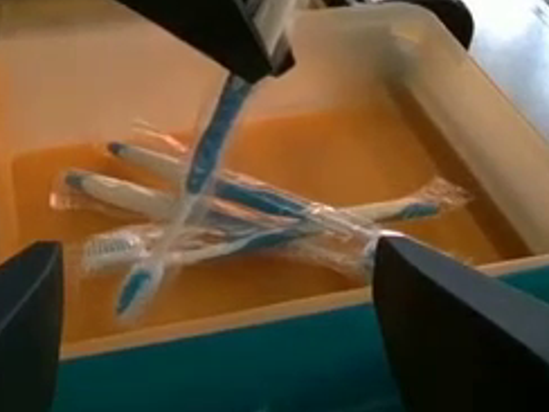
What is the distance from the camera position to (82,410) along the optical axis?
0.26m

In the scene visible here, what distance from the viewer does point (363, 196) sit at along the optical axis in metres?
0.40

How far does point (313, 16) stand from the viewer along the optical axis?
0.41m

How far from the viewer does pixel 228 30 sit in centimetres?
27.4

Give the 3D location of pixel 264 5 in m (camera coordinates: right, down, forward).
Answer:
(-0.004, -0.078, 0.282)

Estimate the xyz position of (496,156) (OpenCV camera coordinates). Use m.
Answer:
(0.110, -0.026, 0.385)

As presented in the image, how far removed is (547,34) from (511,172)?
1.96 m

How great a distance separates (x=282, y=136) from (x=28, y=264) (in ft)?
1.13

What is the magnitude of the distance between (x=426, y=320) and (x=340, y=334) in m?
0.19

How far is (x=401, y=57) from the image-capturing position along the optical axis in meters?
0.45

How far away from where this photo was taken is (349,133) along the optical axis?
43.8 centimetres

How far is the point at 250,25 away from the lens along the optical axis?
27.5cm

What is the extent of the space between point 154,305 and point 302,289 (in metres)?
0.07

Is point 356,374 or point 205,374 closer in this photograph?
point 205,374

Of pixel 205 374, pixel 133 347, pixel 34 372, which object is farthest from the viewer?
pixel 205 374

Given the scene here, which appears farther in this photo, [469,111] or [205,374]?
[469,111]

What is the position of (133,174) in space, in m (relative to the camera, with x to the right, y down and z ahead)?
(-0.076, -0.017, 0.385)

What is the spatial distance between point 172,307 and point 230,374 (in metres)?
0.07

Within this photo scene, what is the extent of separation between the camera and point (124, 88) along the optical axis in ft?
1.29

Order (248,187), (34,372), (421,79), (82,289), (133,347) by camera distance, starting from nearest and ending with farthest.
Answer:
(34,372) → (133,347) → (82,289) → (248,187) → (421,79)

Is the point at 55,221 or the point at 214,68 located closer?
the point at 55,221

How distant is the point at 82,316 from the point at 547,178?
222 mm

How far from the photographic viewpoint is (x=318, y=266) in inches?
14.14
